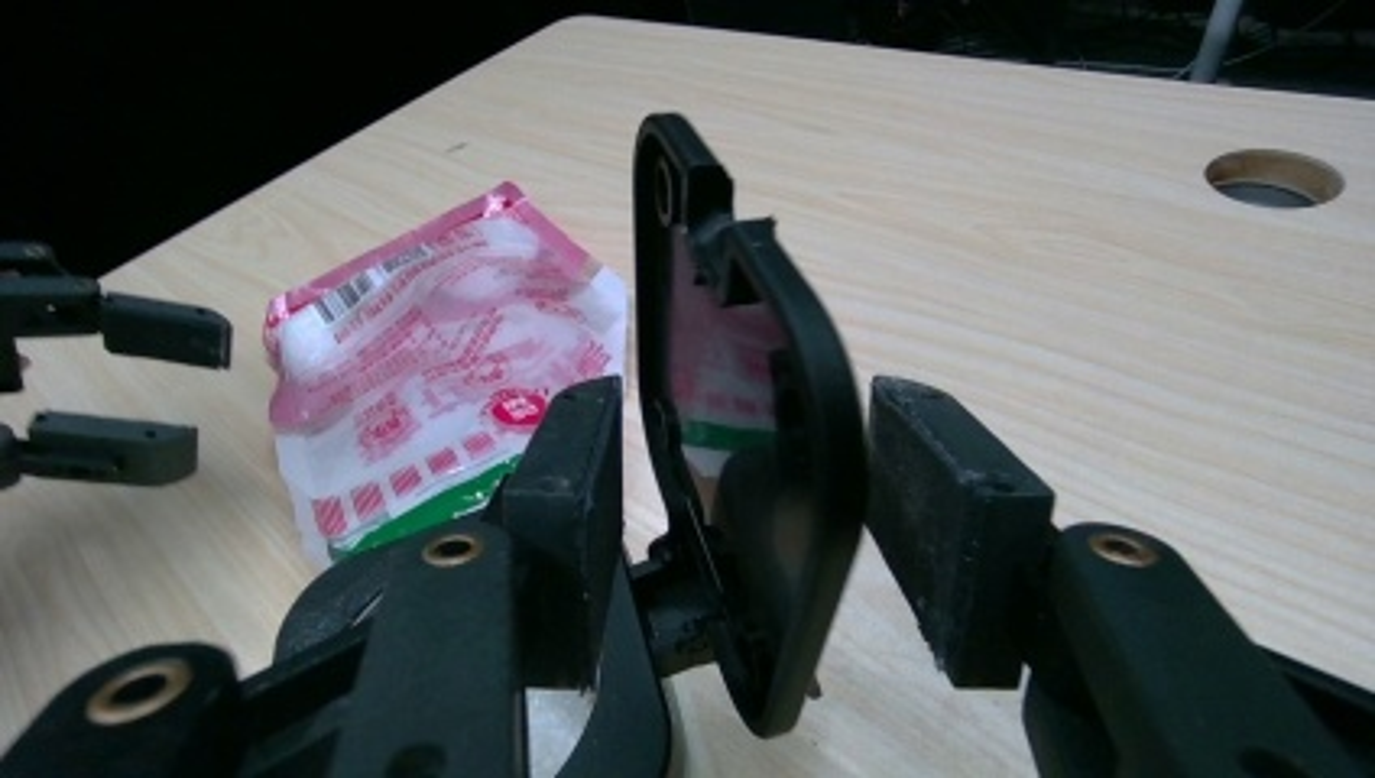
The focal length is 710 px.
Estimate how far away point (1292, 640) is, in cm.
18.4
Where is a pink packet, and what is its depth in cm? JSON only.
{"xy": [426, 345], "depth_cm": 30.1}
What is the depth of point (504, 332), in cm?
28.1
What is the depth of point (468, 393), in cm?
26.6
